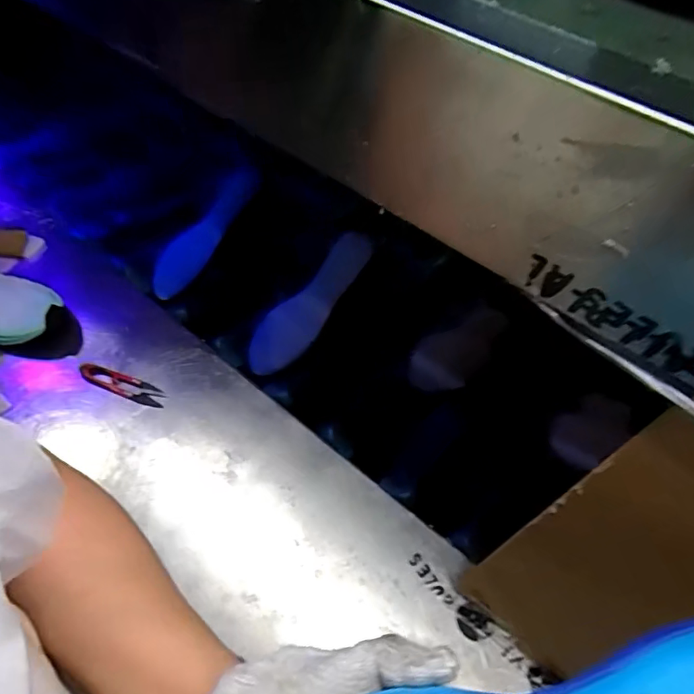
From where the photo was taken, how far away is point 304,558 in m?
0.465

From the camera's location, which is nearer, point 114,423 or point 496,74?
point 496,74

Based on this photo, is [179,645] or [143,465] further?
[143,465]

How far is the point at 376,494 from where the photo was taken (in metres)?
0.508

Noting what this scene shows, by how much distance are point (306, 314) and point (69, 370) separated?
0.290 metres

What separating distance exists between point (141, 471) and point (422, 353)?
0.321 m

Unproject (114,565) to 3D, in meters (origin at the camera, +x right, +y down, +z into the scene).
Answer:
(-0.133, 0.126, 0.281)

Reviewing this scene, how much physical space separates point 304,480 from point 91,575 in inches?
10.08

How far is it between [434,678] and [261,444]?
1.094ft

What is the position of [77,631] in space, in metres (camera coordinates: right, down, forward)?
(-0.146, 0.154, 0.265)

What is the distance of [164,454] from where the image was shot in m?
0.510

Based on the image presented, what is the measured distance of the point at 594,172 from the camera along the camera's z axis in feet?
0.623

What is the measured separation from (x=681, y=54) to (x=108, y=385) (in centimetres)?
56.6

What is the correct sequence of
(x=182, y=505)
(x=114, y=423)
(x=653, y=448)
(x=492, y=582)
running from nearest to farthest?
(x=653, y=448) → (x=492, y=582) → (x=182, y=505) → (x=114, y=423)

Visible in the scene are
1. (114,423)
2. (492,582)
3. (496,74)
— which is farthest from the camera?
(114,423)

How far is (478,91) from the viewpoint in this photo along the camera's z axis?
20.0cm

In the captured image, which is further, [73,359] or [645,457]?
[73,359]

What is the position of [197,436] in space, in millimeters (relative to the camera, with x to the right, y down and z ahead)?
(-161, 97, 526)

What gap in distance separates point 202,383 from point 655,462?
1.491 feet

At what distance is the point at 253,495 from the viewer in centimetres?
49.5

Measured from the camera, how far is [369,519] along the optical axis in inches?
19.29

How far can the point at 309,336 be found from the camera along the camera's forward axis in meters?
0.646

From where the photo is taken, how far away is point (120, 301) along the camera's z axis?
64.3 cm
